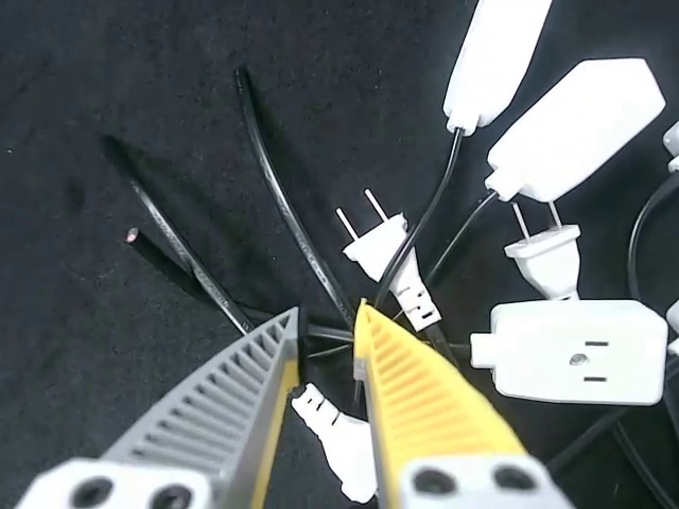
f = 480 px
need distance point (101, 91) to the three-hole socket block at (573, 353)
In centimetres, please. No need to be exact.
About 19 centimetres apart.
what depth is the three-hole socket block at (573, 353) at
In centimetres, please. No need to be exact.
Approximately 15 centimetres.
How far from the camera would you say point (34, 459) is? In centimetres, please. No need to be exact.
Looks like 18 centimetres.
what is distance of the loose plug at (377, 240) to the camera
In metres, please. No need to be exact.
0.17 metres or so.
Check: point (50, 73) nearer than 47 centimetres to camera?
Yes
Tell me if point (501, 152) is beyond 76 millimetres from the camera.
Yes
